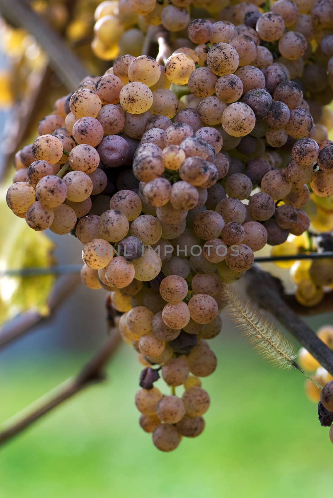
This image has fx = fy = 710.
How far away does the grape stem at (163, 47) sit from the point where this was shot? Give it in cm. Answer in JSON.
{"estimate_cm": 36.8}
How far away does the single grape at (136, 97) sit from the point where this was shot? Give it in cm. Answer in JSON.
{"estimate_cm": 31.6}
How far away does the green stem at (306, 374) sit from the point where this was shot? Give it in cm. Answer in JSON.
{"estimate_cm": 31.3}
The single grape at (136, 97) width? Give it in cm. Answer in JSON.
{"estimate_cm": 1.4}
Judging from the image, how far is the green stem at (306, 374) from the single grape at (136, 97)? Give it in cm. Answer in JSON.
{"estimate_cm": 14.3}
